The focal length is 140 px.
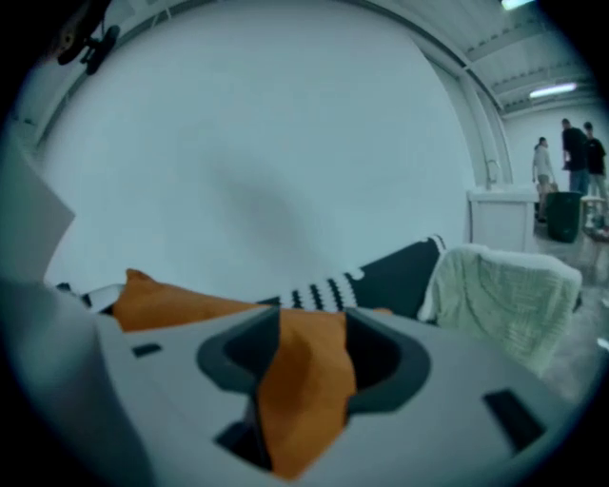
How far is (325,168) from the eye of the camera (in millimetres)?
486

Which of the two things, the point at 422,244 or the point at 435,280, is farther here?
the point at 422,244

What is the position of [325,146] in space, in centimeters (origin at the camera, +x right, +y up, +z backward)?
(6.2, 34.4, -47.6)

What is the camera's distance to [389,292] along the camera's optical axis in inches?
18.97

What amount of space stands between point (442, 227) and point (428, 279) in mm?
371

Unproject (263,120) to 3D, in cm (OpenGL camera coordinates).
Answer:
(-16.6, 42.7, -41.7)

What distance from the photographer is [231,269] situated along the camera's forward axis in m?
0.46

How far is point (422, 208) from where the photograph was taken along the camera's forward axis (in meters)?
0.60

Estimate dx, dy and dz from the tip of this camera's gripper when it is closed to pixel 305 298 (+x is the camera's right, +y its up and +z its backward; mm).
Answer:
(-4, -149, -356)

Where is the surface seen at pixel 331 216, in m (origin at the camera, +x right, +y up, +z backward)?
(0.081, 0.080, -0.510)

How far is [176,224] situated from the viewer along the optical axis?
1.329ft

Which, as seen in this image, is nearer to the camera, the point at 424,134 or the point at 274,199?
the point at 274,199

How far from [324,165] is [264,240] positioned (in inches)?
13.46

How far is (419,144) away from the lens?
0.56 meters

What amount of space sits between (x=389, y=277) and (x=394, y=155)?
53.1 centimetres

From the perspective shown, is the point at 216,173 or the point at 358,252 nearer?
the point at 216,173

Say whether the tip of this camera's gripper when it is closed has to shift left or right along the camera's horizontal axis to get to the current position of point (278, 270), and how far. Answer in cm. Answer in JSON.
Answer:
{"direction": "left", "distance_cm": 10.3}

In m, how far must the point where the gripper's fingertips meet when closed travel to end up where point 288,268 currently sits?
0.40

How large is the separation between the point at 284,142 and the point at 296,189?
0.18m

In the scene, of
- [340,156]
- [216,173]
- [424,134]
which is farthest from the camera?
[424,134]

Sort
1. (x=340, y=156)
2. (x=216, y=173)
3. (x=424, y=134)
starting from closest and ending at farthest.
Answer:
(x=216, y=173)
(x=340, y=156)
(x=424, y=134)

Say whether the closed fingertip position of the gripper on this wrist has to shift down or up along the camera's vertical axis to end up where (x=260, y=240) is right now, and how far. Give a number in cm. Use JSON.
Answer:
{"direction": "up", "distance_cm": 4.8}

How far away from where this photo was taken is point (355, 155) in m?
0.50

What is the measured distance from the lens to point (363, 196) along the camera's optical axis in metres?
0.53

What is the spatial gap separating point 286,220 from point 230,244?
21.2 cm

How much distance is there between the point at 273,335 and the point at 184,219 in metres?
0.54

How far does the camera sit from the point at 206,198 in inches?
16.47
